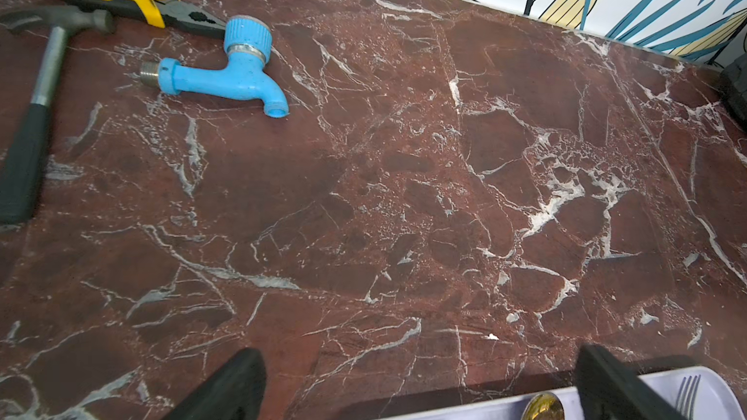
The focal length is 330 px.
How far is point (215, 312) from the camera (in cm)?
22.5
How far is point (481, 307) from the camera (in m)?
0.284
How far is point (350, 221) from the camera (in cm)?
28.1
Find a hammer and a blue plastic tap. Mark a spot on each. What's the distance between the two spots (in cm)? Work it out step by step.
Hammer: at (34, 109), depth ≈ 23.2 cm
Blue plastic tap: at (228, 78), depth ≈ 27.6 cm
Offset in the image plane ≈ 11.6 cm
Depth offset = 27.6 − 23.2 = 4.4 cm
Distance = √(offset in the image plane² + depth offset²) = √(11.6² + 4.4²) = 12.4 cm
